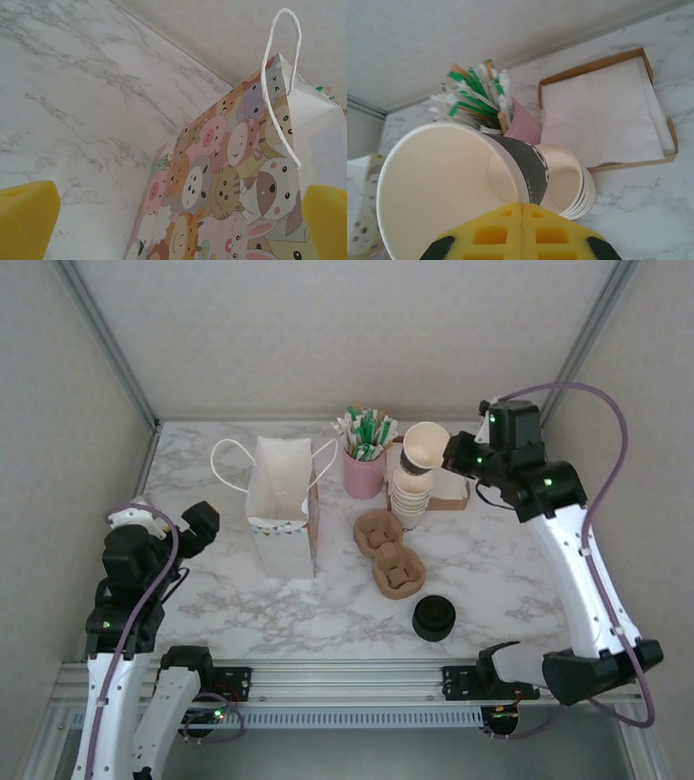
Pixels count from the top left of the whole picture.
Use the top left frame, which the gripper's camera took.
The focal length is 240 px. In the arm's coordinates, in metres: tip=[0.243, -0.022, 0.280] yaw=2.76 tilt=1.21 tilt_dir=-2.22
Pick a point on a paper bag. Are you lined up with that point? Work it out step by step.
Paper bag: at (229, 177)
Going straight down, the gripper lands at: (46, 255)
Gap right in the image ≈ 0.108 m
Gap up in the image ≈ 0.058 m
Image right, in the arm's axes = (cos(yaw), sin(yaw)) = (cos(2.76), sin(2.76)) = (-0.928, 0.372)
Image up, in the arm's axes = (-sin(yaw), cos(yaw)) = (-0.372, -0.928)
Move = gap right · image right + gap up · image up = 0.108 · (-0.928, 0.372) + 0.058 · (-0.372, -0.928) = (-0.122, -0.014) m
Goal = tip + move = (0.243, -0.022) + (-0.122, -0.014) = (0.121, -0.036) m
Distance to move = √((-0.122)² + (-0.014)²) = 0.123 m
Lined up (within 0.02 m)? 0.123 ≥ 0.02, so no
